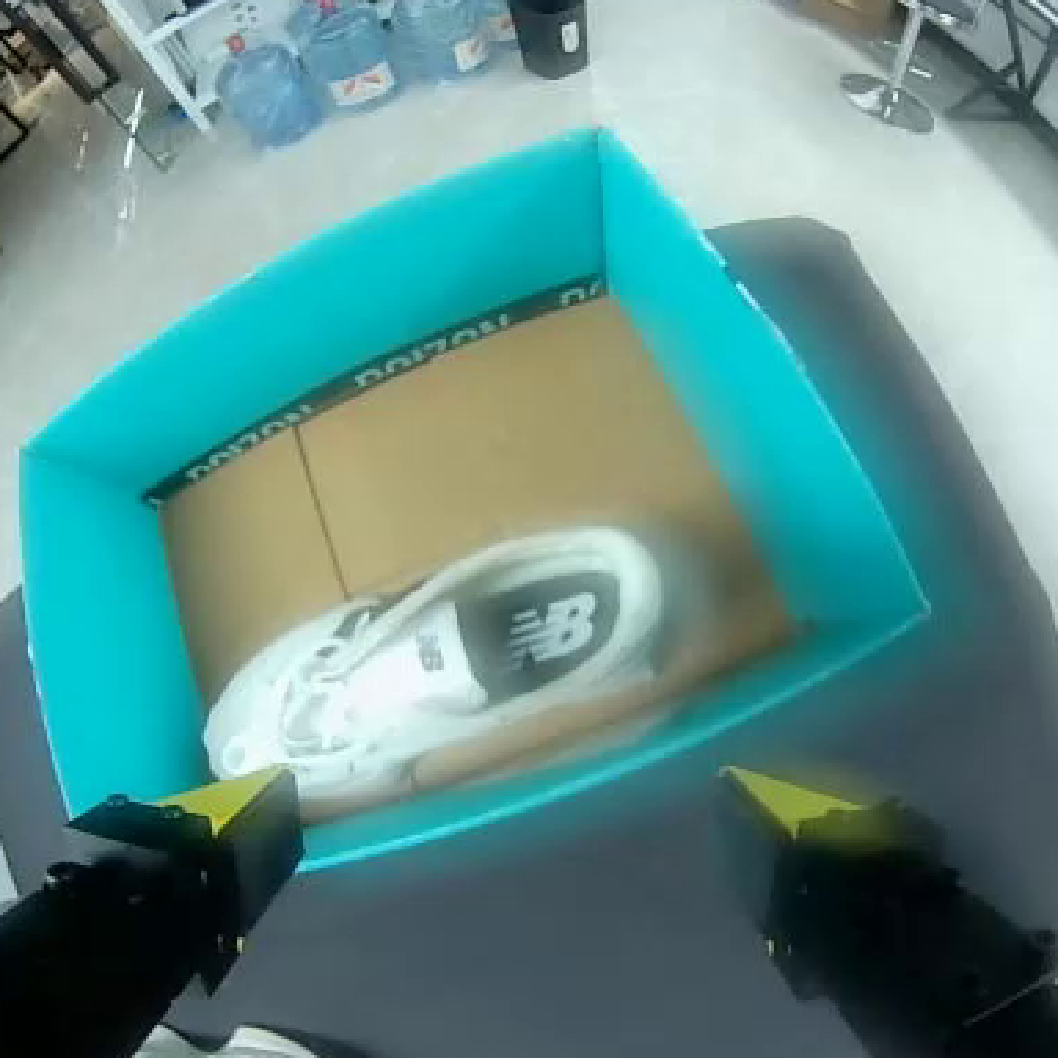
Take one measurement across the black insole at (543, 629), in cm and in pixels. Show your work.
True size ≈ 4.8 cm
Edge pixels: (531, 581), (556, 677)
Apparent size = √((556 − 531)² + (677 − 581)²) = 99 px
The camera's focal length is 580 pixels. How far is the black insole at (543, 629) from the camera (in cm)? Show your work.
Depth = focal length × true size ÷ apparent size = 580 × 4.8 ÷ 99 = 28.1 cm
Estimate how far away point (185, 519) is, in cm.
40.3
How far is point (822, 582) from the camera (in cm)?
26.4
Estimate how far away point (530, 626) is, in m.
0.280
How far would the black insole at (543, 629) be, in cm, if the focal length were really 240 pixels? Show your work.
Depth = focal length × true size ÷ apparent size = 240 × 4.8 ÷ 99 = 11.6 cm
